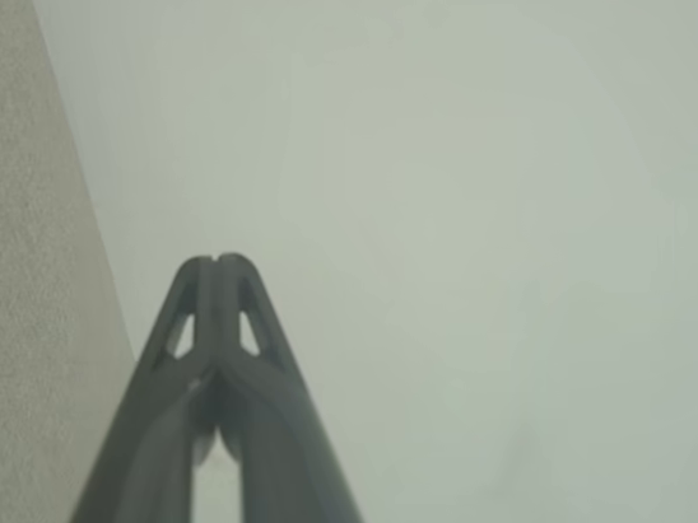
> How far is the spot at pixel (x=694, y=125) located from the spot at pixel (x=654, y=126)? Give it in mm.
Around 38 mm, point to point.
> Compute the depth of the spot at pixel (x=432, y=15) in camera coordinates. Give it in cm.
The camera is 57.1 cm from the spot at pixel (x=432, y=15).
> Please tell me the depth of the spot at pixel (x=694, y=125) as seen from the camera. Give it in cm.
The spot at pixel (x=694, y=125) sits about 65.7 cm away.
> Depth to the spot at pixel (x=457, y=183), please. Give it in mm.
680 mm, roughly.
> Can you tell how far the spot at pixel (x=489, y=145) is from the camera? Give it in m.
Roughly 0.654 m from the viewpoint.
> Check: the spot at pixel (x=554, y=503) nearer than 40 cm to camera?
No.
